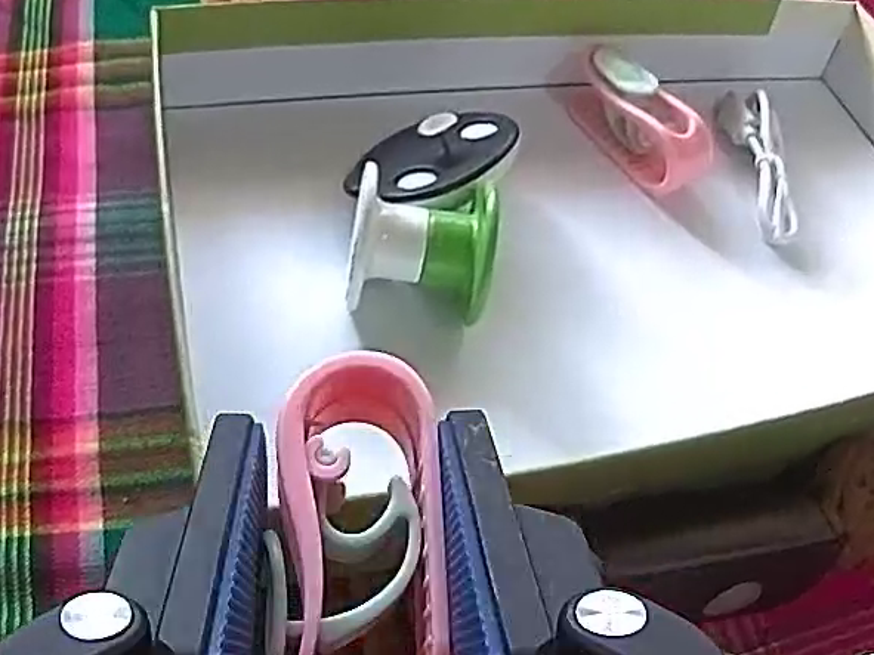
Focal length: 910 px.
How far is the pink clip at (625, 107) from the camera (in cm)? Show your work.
True span ≈ 4.6 cm
Edge pixels: (584, 68), (698, 178)
Span in pixels = √((698 − 584)² + (178 − 68)²) = 158 px
Distance from the camera = focal length × true span ÷ span in pixels = 910 × 4.6 ÷ 158 = 26.5 cm
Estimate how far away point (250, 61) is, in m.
0.254
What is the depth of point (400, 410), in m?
0.122
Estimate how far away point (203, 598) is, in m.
0.080
